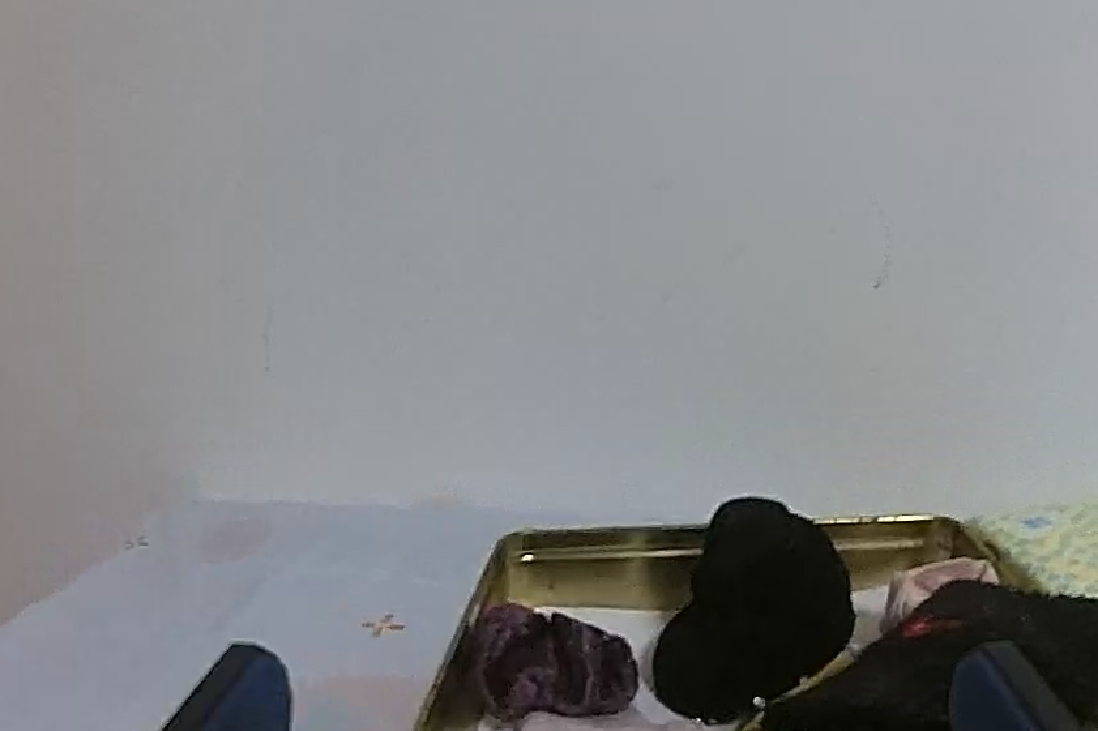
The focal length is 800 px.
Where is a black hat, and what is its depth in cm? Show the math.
Location: (768, 612)
Edges: (719, 722), (806, 518)
Size in pixels = √((806 − 719)² + (722 − 518)²) = 222 px
True size ≈ 7.3 cm
Depth = focal length × true size / size in pixels = 800 × 7.3 / 222 = 26.3 cm
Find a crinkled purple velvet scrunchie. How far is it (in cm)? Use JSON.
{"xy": [528, 659], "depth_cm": 24.0}
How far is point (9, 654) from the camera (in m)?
0.30
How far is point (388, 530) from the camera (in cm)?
44.4
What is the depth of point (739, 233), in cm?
39.2
